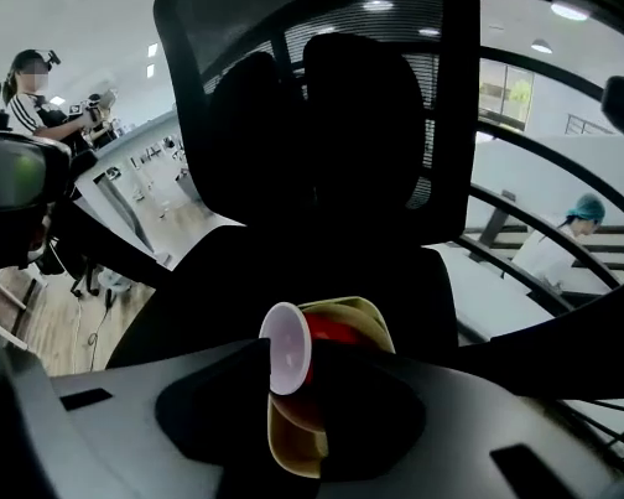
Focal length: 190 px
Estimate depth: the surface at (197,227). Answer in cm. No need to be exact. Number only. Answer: 121
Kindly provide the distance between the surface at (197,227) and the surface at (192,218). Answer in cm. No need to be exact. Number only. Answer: 15
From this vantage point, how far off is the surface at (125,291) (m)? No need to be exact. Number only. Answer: 0.81
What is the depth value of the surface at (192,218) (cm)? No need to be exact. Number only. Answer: 128
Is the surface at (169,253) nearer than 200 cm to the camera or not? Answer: yes
